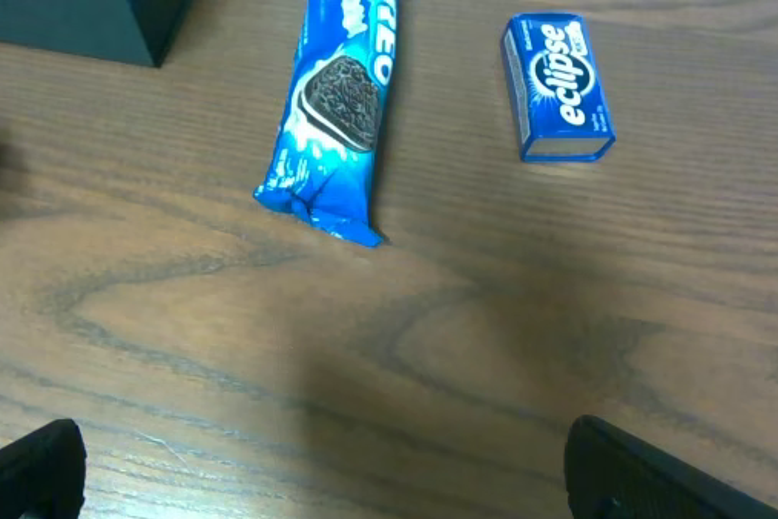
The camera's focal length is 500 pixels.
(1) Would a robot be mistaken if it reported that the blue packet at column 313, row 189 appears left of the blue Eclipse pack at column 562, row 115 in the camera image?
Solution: no
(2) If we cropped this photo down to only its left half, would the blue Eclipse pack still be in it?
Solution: no
